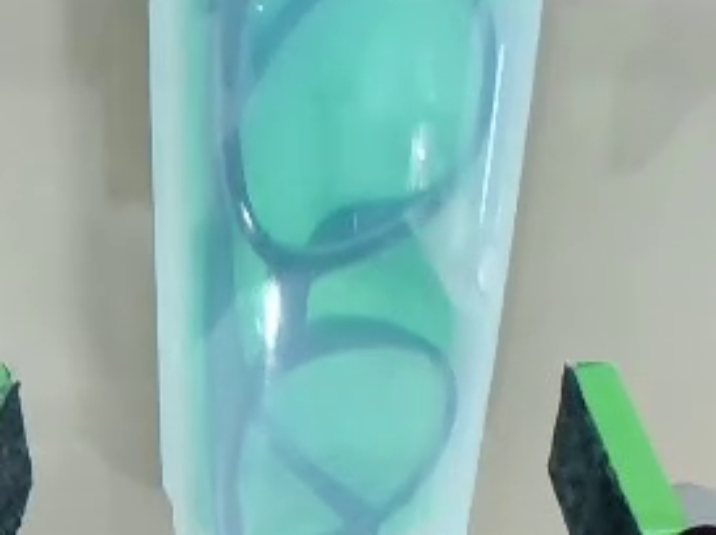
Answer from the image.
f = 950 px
What is the distance between the camera and the point at 486,53? (in inches) A rough figure will do. Just the number. Answer: 6
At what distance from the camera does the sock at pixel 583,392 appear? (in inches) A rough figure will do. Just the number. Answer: no sock in this image
Where along the depth axis is the mint green case at pixel 342,192, counting from the camera? (in inches) A rough figure will do. Just the number. Answer: 6
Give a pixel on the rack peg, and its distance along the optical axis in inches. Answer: no rack peg in view
